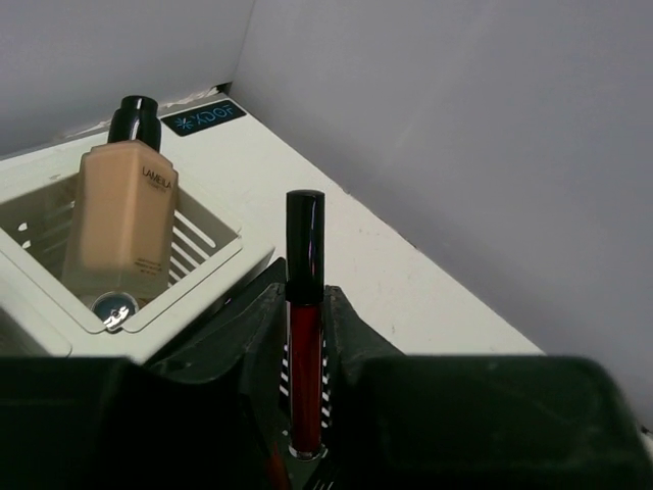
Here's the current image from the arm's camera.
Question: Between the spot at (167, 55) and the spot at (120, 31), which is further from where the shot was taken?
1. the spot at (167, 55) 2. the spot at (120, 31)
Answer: 1

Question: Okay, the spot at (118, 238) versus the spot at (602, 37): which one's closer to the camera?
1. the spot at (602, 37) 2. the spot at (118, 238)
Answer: 2

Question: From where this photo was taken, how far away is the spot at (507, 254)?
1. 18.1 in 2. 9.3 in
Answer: 1

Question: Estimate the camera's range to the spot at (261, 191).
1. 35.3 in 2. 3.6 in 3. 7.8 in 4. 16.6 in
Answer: 4

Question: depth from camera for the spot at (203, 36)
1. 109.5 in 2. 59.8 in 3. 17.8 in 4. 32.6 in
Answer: 3

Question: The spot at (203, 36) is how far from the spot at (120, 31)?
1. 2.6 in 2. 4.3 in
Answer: 2

